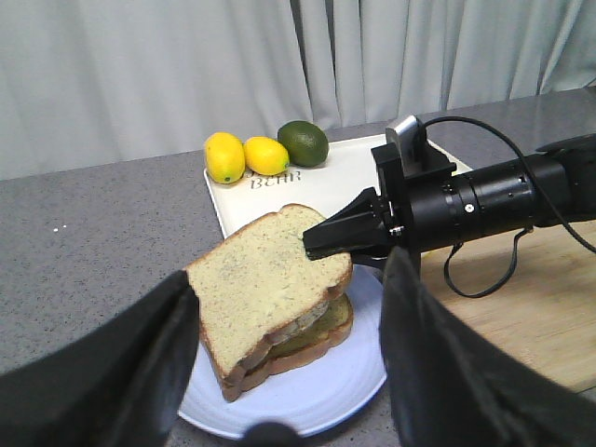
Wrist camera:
Query: Keeping the bread slice at x=262, y=292 where it is, which way must the wooden cutting board at x=538, y=317 be moved to reach it, right or left?
Result: left
Query: Which is it in the photo: is the lime at x=304, y=142 to the left or to the right of the wooden cutting board at x=538, y=317?
Result: left
Query: Direction check: does moving the plate at x=309, y=398 to the wooden cutting board at x=538, y=317 mean going left or right in the image?
Result: right
